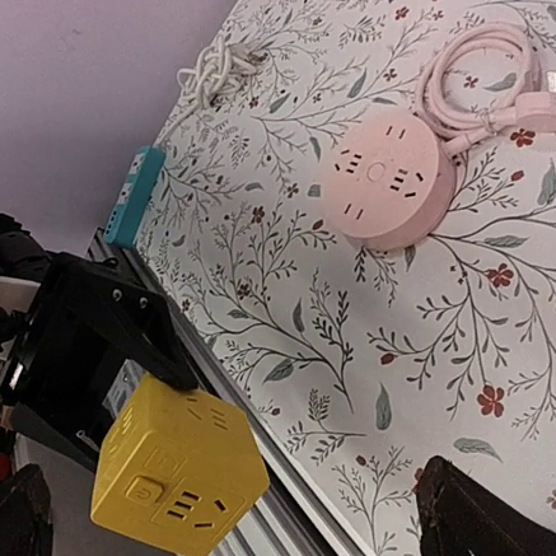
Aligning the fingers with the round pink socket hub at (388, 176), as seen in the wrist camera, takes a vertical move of 1.1 inches up.
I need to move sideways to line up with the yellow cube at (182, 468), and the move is 0.8 inches to the left.
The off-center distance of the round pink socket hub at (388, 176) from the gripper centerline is 4.3 inches to the right.
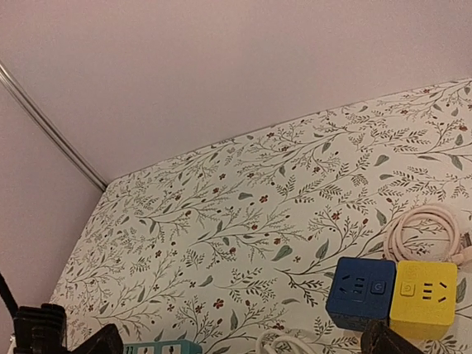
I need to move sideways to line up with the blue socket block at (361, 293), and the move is 4.3 inches to the right.
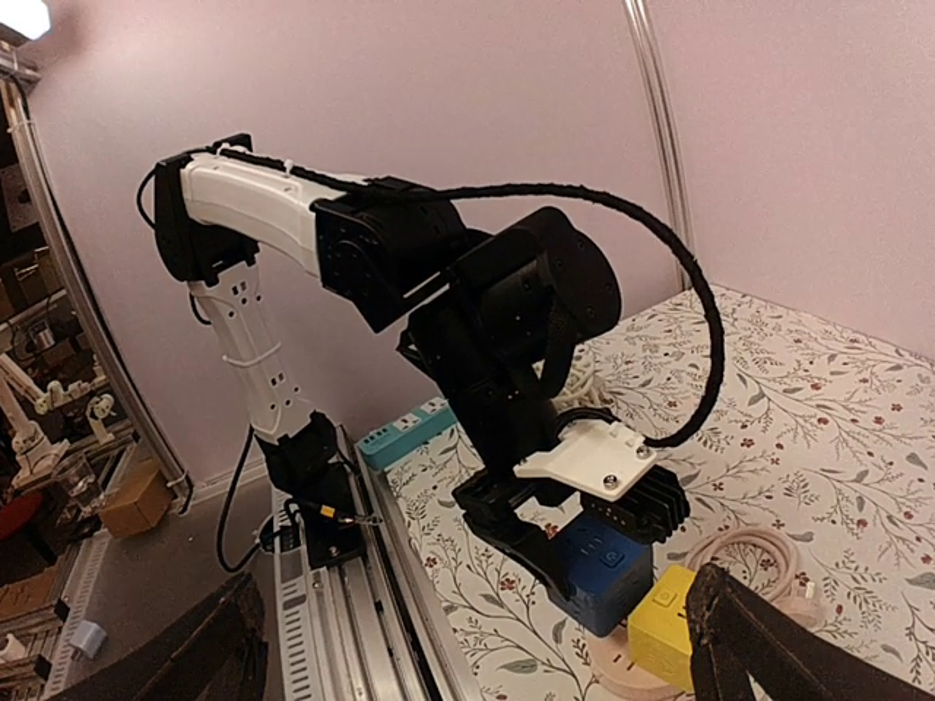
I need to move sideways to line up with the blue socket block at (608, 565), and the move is 3.4 inches to the right.
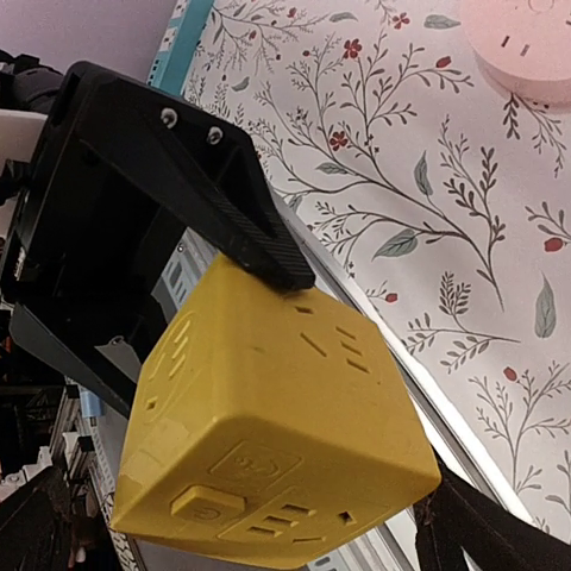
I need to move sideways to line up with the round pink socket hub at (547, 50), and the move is 5.9 inches to the right.
